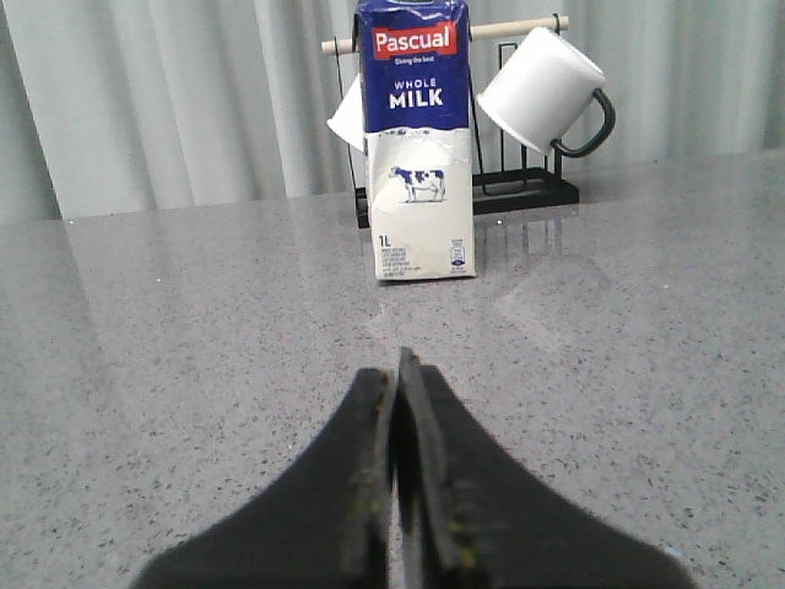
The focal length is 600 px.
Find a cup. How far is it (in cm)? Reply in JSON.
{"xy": [546, 85], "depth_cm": 53.7}
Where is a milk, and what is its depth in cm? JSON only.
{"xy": [412, 42], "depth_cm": 38.8}
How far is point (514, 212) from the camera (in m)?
0.600
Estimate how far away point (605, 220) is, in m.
0.546
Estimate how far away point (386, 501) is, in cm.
7.5
